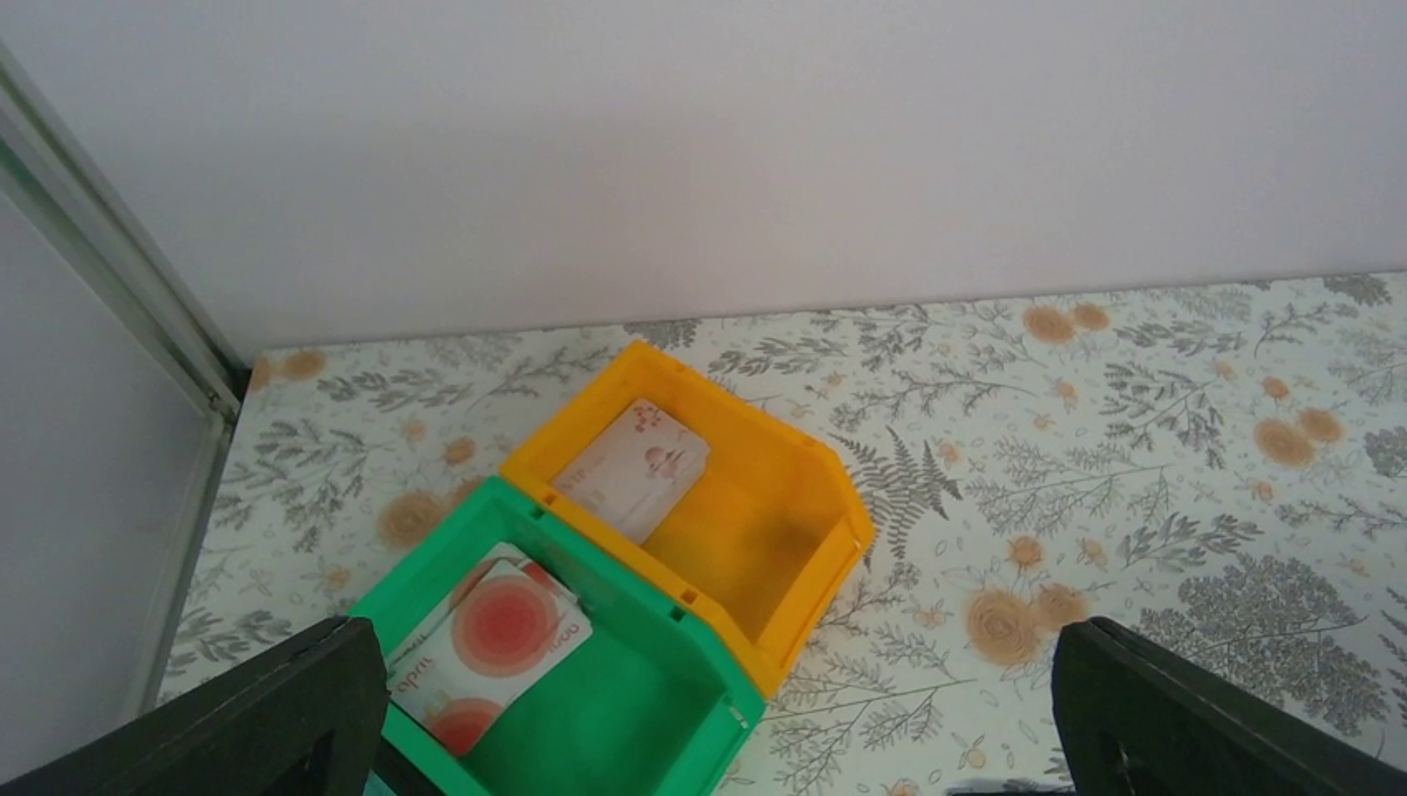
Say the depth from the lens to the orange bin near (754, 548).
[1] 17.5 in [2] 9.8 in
[1] 17.5 in

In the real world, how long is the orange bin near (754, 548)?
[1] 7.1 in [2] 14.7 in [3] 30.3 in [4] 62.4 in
[1] 7.1 in

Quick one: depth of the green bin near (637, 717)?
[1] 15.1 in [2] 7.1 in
[1] 15.1 in

